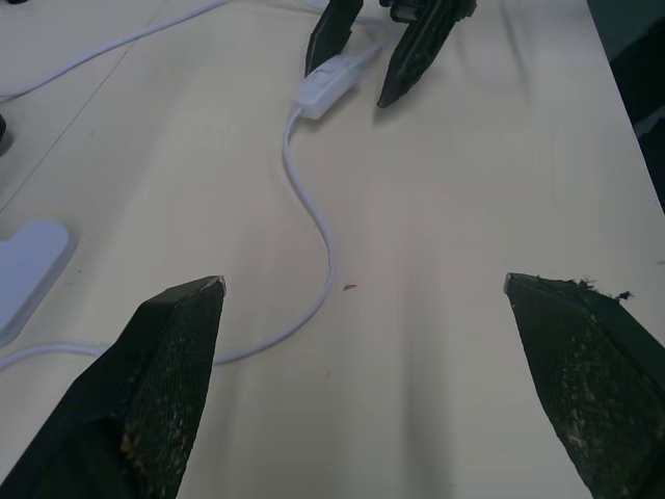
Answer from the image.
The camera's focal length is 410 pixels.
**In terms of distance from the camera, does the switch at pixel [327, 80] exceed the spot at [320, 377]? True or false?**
True.

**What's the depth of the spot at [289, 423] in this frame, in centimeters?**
I'd estimate 17.6 centimeters.

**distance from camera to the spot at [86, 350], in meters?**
Its depth is about 0.205 meters.

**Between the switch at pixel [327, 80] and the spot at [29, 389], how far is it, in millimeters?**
Approximately 243 millimeters.

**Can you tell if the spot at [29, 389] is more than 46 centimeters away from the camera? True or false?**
False.

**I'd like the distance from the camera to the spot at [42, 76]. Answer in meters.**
0.354 meters, roughly.

